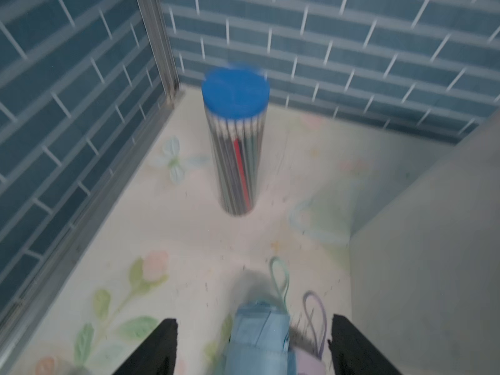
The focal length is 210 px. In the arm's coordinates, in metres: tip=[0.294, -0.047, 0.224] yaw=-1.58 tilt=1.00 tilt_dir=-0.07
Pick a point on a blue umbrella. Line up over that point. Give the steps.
Blue umbrella: at (259, 337)
Where the gripper would land: (240, 327)
Error right in the picture ~ 0.020 m
Error up in the picture ~ -0.008 m
Picture right, in the arm's axes = (cos(yaw), sin(yaw)) = (cos(-1.58), sin(-1.58)) = (-0.009, -1.000)
Picture up, in the arm's axes = (-sin(yaw), cos(yaw)) = (1.000, -0.009)
Move = error right * picture right + error up * picture up = 0.020 * (-0.009, -1.000) + (-0.008) * (1.000, -0.009) = (-0.008, -0.020) m
Goal = tip + move = (0.294, -0.047) + (-0.008, -0.020) = (0.286, -0.067) m
Length of the move = sqrt((-0.008)**2 + (-0.020)**2) = 0.022 m
Lined up already (within 0.02 m)? 0.022 >= 0.02, so no
